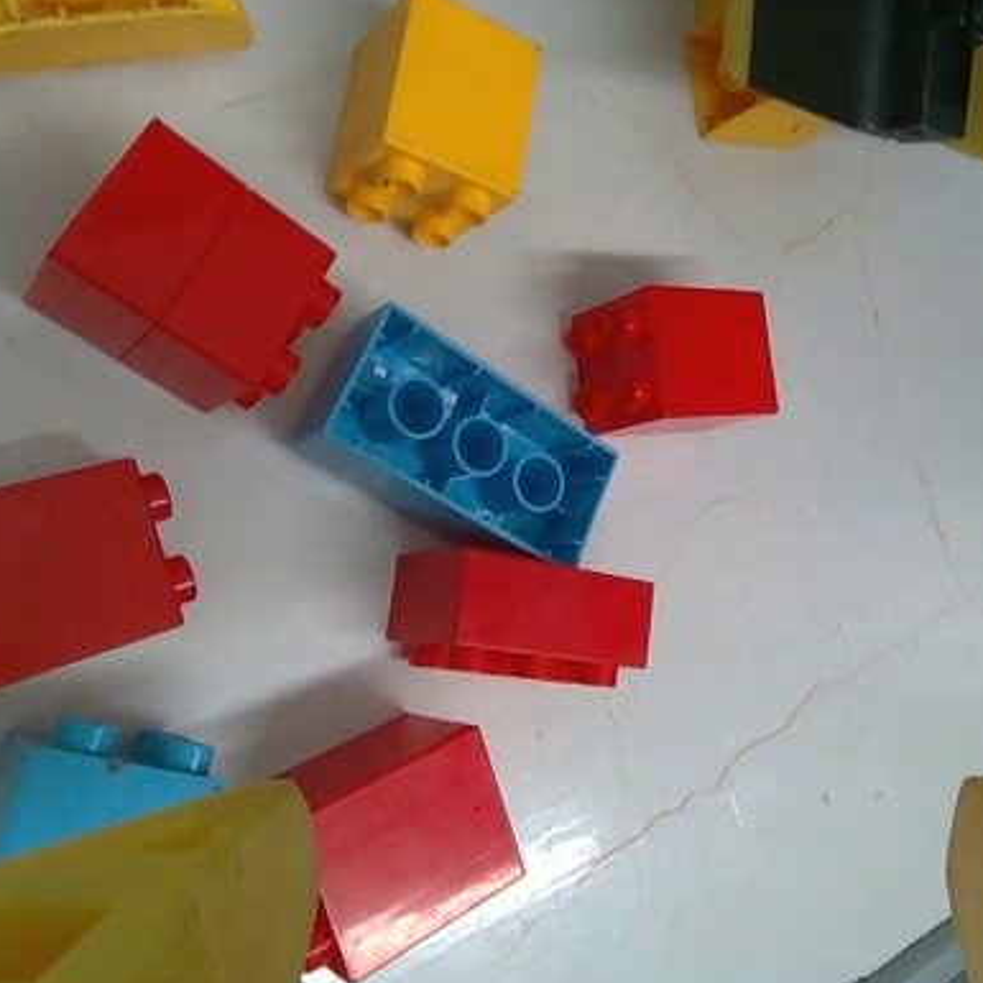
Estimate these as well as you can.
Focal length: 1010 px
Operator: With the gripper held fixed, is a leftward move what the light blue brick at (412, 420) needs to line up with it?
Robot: nope
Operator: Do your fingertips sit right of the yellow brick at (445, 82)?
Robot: yep
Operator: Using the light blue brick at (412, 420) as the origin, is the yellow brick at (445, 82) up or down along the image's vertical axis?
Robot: up
